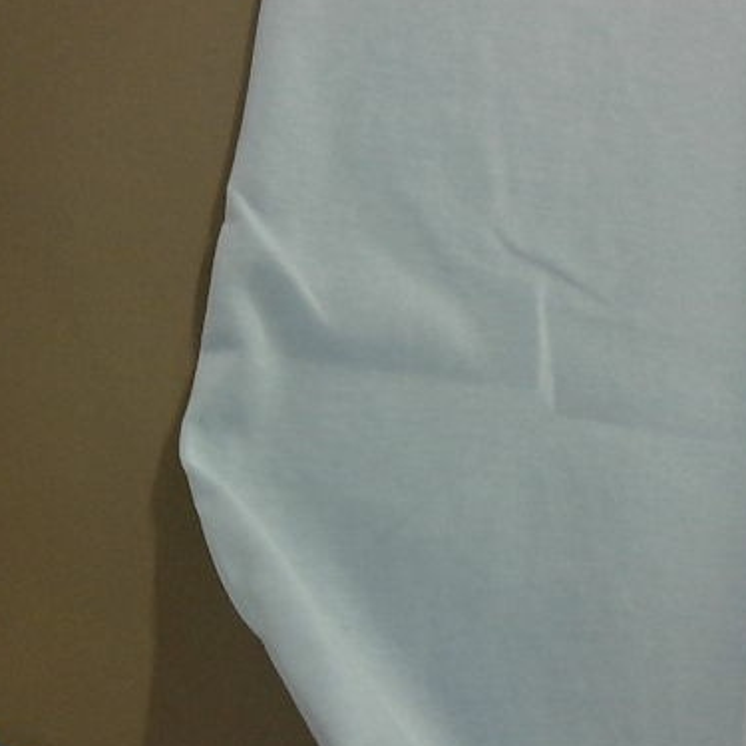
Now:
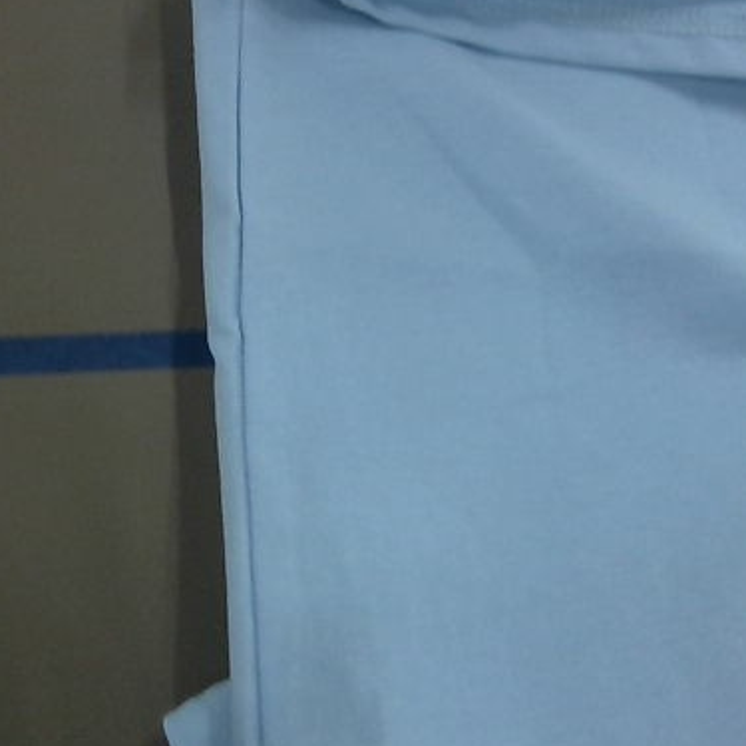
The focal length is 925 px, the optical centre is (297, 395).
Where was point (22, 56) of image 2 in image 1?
out of view
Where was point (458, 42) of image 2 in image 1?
out of view
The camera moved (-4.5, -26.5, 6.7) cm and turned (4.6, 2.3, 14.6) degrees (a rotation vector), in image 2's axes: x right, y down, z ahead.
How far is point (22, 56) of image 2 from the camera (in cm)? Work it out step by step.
Match in image 1: out of view, so can't triangulate
Depth by eye ~ 25.0 cm
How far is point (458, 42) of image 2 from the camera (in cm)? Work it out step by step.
Match in image 1: out of view, so can't triangulate
Depth by eye ~ 26.7 cm
